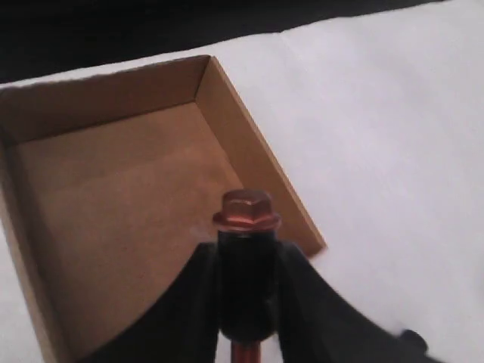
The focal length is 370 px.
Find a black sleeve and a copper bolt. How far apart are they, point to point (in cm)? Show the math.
Black sleeve: at (246, 280), depth ≈ 10.3 cm
Copper bolt: at (246, 212), depth ≈ 10.2 cm
Difference in the image plane ≈ 1.9 cm
Depth difference = 10.3 - 10.2 = 0.1 cm
Total distance = √(difference in the image plane² + depth difference²) = √(1.9² + 0.1²) = 1.9 cm
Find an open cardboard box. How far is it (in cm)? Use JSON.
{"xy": [113, 204], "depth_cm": 21.6}
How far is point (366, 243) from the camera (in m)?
0.257
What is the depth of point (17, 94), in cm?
18.0
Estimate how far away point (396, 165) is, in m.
0.295
